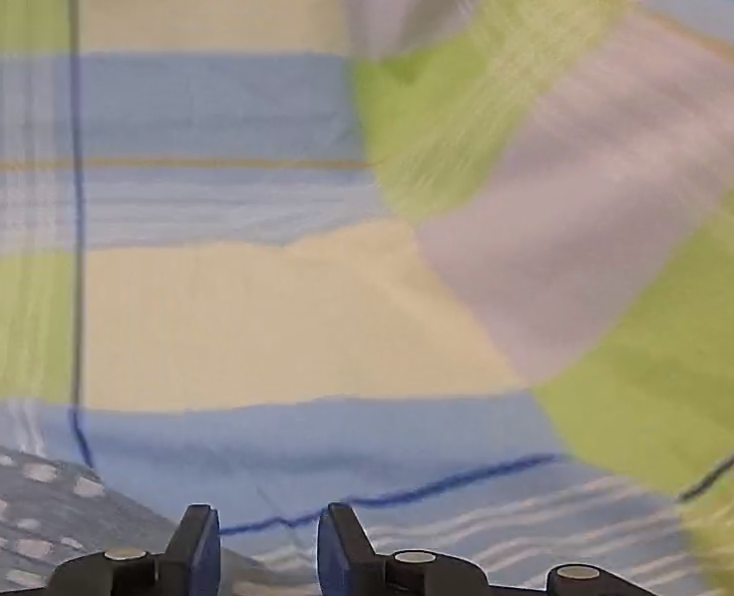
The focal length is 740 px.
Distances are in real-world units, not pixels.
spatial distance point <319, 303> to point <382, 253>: 57 millimetres
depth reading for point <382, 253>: 375 millimetres
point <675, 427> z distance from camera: 241 millimetres
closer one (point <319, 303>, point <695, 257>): Point <695, 257>
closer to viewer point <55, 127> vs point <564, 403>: Point <564, 403>
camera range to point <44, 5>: 401 millimetres
